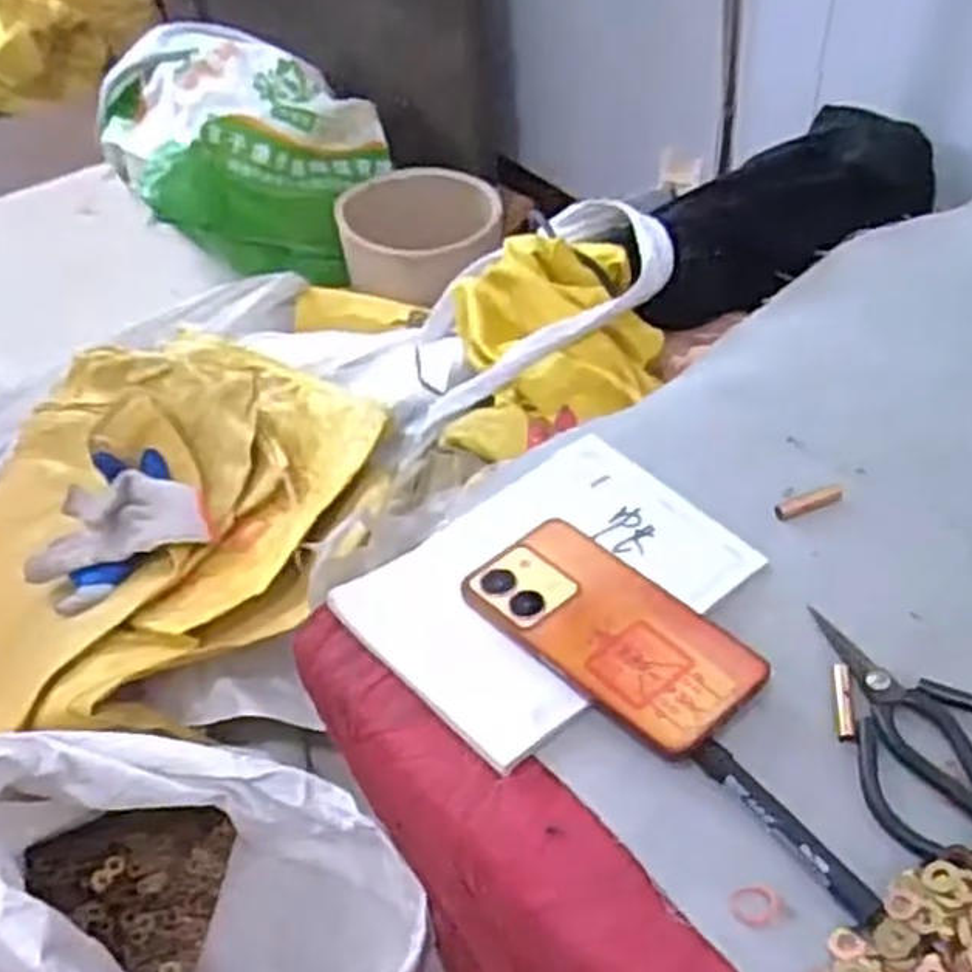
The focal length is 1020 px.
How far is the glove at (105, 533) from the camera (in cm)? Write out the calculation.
Edges: (26, 580), (193, 486)
Actual span across the view: about 19.1 cm
Span in the image = sqrt((193 - 26)^2 + (580 - 486)^2) = 192 px
Distance from the camera = focal length * actual span / span in the image = 1020 * 19.1 / 192 = 101.5 cm
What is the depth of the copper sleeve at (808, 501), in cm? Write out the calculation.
Edges: (774, 514), (842, 489)
Actual span across the view: about 4.5 cm
Span in the image = sqrt((842 - 774)^2 + (514 - 489)^2) = 72 px
Distance from the camera = focal length * actual span / span in the image = 1020 * 4.5 / 72 = 63.8 cm
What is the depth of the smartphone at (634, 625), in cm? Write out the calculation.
Edges: (504, 549), (728, 722)
Actual span across the view: about 15.4 cm
Span in the image = sqrt((728 - 504)^2 + (722 - 549)^2) = 283 px
Distance from the camera = focal length * actual span / span in the image = 1020 * 15.4 / 283 = 55.5 cm
